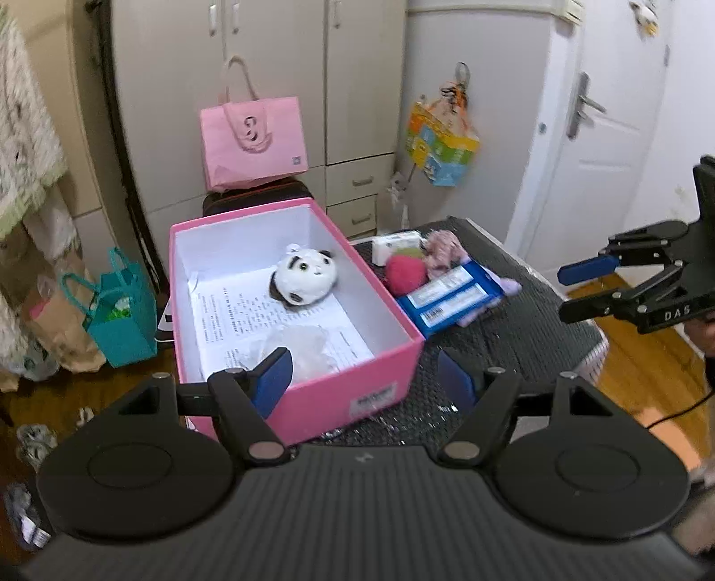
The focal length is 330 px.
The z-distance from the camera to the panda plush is 16 in.
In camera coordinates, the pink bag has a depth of 37 in.
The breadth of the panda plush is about 3 in.
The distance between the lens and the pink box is 18 in.
